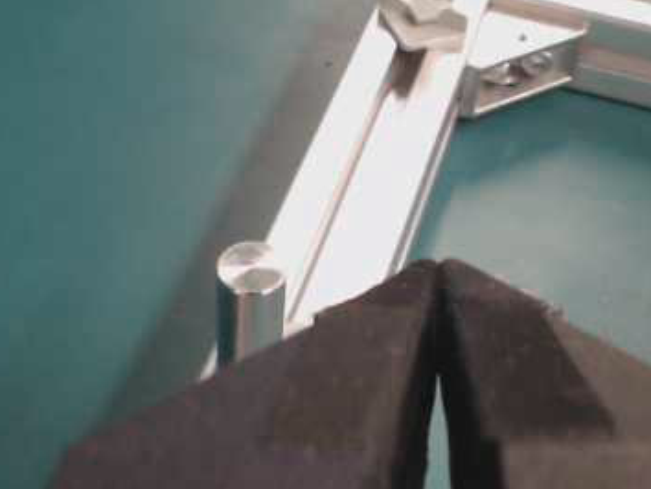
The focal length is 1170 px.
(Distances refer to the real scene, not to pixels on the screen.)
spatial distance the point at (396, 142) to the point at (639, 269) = 7.7 cm
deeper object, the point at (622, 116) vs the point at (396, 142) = the point at (622, 116)
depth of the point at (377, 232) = 28.8 cm
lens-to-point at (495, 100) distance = 35.6 cm
